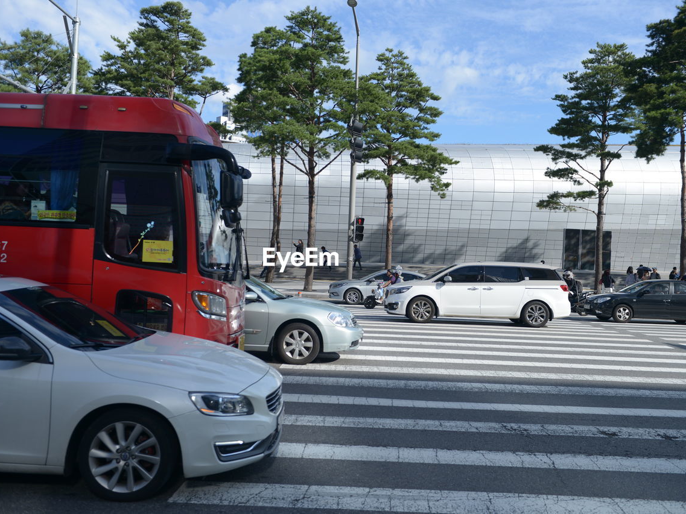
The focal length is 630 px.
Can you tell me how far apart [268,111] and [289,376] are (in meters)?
20.4

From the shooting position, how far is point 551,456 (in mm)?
5762

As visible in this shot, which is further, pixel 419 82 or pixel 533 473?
pixel 419 82

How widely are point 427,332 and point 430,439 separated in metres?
8.93

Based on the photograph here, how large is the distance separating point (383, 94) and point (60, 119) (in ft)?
75.3

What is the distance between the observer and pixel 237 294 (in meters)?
8.23

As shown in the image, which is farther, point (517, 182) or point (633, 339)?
point (517, 182)

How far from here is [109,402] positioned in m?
4.33

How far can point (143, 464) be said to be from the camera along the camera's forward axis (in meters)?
4.48

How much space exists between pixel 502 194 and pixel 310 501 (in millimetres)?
47944

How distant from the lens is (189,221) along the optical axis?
7.37m

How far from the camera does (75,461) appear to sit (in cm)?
450

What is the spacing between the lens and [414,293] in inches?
677

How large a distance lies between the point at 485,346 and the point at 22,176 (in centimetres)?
906

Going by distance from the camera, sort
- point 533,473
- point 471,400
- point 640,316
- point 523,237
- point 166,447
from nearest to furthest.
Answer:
point 166,447 → point 533,473 → point 471,400 → point 640,316 → point 523,237

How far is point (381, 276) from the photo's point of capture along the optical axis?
25420 mm

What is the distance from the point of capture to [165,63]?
32.2 meters

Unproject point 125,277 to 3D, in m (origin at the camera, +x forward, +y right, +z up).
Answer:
(7.33, -2.49, -0.24)

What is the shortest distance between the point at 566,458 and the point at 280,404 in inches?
107

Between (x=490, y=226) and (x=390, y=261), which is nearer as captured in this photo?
(x=390, y=261)

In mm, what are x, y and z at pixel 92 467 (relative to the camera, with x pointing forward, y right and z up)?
(4420, -1735, -1457)

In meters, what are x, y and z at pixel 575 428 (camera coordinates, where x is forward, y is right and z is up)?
(6.75, 2.50, -1.85)

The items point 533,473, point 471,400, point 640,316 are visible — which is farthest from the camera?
point 640,316
